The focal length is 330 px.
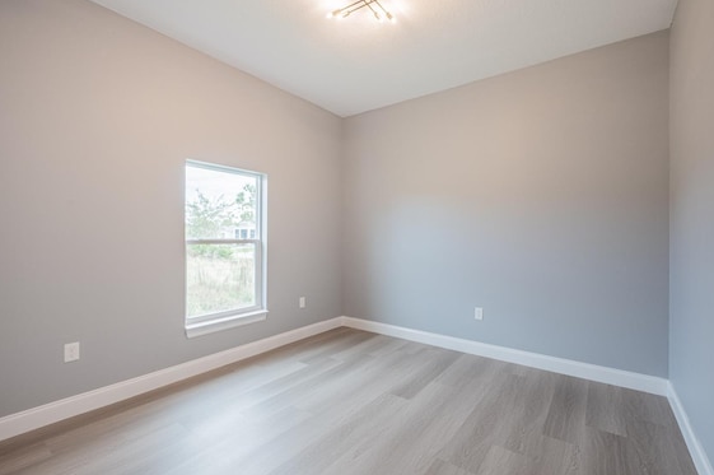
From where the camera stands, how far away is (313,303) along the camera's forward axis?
405 cm

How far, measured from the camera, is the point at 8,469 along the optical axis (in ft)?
5.73

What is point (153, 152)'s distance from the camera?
2.58 metres

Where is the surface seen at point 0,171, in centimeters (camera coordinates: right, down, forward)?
(-206, -39, 194)

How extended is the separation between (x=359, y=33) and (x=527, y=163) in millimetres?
1862

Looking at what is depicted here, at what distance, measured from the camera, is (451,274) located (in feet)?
11.5

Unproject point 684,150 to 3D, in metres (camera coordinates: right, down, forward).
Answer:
(2.04, -0.54, 2.03)

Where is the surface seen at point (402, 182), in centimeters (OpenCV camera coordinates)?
(54, -65, 387)

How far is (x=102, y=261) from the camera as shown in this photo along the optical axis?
235cm

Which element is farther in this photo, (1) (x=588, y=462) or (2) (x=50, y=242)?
(2) (x=50, y=242)

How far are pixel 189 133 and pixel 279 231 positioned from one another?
4.25ft

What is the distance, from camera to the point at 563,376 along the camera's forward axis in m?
2.84

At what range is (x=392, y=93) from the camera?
3.64m

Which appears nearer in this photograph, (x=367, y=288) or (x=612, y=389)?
(x=612, y=389)

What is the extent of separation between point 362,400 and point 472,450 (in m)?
0.83

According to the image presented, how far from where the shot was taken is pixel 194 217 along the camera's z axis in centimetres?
294

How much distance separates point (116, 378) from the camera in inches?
95.8

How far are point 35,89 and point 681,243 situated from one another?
164 inches

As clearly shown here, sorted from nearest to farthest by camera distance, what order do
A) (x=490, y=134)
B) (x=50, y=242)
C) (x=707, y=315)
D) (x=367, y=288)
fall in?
(x=707, y=315)
(x=50, y=242)
(x=490, y=134)
(x=367, y=288)

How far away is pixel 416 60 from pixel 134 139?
7.86 feet

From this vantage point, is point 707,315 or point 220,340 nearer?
point 707,315

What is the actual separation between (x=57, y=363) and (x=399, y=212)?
10.4 feet

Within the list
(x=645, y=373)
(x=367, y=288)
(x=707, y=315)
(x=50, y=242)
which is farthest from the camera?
(x=367, y=288)
